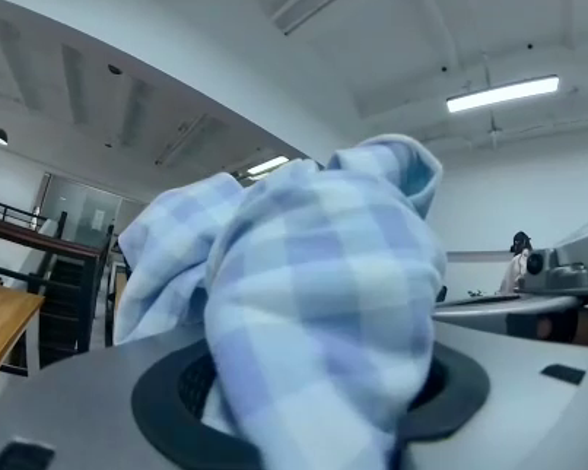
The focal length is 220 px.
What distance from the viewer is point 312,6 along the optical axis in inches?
55.69

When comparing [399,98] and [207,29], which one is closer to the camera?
[207,29]

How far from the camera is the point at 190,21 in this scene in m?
1.145

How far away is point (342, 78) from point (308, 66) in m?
0.605

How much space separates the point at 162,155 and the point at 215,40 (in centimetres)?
485.4

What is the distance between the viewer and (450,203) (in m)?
2.920

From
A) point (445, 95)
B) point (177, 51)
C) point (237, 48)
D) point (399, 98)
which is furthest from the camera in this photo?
point (399, 98)

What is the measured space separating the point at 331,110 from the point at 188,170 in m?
5.096

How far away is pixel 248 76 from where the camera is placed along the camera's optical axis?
154.1cm

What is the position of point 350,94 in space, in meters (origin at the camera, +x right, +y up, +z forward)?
(0.762, 1.925, 2.584)

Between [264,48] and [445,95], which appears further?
[445,95]

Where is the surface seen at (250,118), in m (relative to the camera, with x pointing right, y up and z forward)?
(-0.351, 0.891, 1.555)

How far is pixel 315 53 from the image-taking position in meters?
2.068

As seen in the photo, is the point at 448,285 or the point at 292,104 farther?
the point at 448,285

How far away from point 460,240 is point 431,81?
7.494 ft

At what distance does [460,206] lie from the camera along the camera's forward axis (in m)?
2.808

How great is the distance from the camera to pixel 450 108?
1.706 m

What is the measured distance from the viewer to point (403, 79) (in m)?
2.149

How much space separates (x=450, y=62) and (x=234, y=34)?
89.38 inches

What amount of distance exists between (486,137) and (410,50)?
5.921ft

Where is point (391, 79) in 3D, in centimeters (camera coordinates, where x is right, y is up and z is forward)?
(121.3, 194.5, 220.1)

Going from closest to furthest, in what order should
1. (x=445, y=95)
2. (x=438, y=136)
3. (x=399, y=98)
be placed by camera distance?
1. (x=445, y=95)
2. (x=399, y=98)
3. (x=438, y=136)

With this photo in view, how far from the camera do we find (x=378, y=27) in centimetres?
156.0
